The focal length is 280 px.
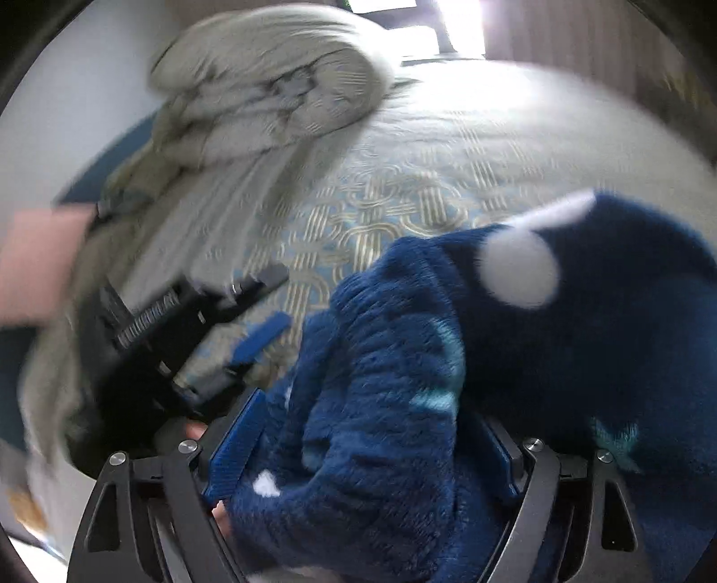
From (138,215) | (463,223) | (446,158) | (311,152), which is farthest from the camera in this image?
(138,215)

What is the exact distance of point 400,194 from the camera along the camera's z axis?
24.7 centimetres

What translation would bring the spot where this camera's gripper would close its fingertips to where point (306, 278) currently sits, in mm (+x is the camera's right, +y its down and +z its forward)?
(-43, -63, 90)

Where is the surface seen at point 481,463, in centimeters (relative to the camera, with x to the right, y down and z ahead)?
(4.2, 5.2, 7.8)

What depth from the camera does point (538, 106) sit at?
1.027 feet

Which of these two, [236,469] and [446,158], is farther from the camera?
[446,158]

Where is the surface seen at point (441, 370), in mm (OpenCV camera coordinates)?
(24, 17, 78)

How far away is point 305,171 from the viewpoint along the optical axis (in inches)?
13.17

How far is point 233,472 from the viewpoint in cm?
7.3

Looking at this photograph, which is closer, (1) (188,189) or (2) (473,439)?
(2) (473,439)

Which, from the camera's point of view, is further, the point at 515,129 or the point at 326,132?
the point at 326,132

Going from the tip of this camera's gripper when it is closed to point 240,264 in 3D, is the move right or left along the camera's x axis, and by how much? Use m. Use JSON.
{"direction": "left", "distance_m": 0.121}

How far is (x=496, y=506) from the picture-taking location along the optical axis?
61mm

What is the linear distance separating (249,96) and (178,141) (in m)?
0.27

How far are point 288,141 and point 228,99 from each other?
17.8cm

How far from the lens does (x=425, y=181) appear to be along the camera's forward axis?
24.9 centimetres

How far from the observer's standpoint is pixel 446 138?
0.30m

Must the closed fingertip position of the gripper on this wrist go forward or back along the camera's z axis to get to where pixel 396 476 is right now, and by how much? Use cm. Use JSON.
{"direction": "back", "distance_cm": 6.6}

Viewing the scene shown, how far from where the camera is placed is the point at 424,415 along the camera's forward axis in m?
0.07

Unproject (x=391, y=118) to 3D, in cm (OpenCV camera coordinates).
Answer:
(5.4, -32.1, 37.9)

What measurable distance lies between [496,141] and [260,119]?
420mm

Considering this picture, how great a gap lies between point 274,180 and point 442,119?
0.27 m

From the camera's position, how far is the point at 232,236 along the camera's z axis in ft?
0.97

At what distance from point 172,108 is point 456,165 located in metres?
0.64

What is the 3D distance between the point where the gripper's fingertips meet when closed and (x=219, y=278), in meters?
0.21

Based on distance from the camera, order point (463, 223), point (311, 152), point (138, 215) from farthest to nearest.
point (138, 215), point (311, 152), point (463, 223)

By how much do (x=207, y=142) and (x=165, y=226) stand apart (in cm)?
23.4
